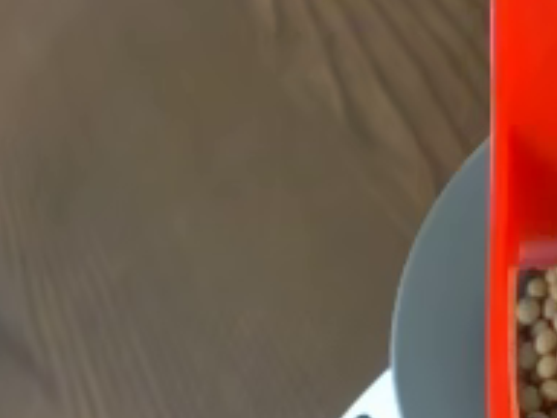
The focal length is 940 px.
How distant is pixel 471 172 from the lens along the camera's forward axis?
0.234m

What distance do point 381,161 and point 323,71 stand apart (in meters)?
0.063

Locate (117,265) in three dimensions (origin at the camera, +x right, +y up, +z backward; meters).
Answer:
(-0.070, -0.027, -0.456)

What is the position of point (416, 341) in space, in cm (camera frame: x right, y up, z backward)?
(3.4, -3.2, -22.9)

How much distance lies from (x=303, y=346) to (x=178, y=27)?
8.16 inches

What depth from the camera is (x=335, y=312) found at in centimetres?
35.8

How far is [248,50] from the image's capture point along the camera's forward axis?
0.457 metres

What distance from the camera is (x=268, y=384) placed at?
366 millimetres

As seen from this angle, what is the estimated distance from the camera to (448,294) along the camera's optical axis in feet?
0.774

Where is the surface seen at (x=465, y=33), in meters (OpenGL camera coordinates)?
(0.074, 0.069, -0.370)

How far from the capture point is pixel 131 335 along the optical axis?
43.0 centimetres

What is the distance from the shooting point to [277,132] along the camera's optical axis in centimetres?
42.1

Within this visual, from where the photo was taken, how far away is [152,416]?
0.402 meters

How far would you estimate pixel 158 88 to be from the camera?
492 mm
